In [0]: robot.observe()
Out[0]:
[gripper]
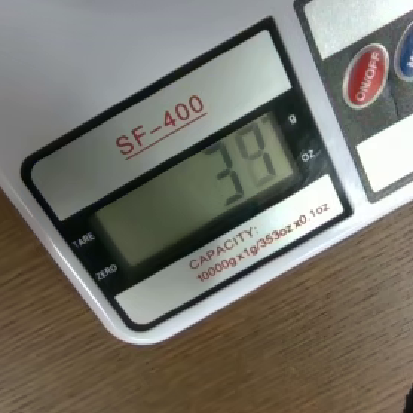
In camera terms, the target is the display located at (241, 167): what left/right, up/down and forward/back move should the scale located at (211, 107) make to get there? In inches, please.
right: 0.3, down: 0.5, forward: 0.3
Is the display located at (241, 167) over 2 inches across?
No
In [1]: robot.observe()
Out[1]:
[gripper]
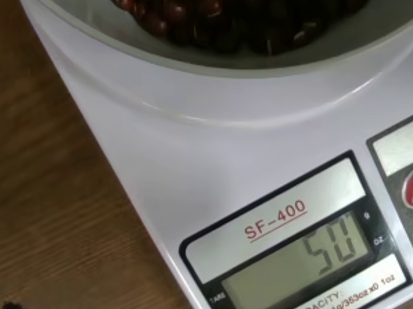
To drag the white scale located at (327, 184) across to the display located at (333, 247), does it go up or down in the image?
down
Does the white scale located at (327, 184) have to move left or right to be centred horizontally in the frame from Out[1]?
left
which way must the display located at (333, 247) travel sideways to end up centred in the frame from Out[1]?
left
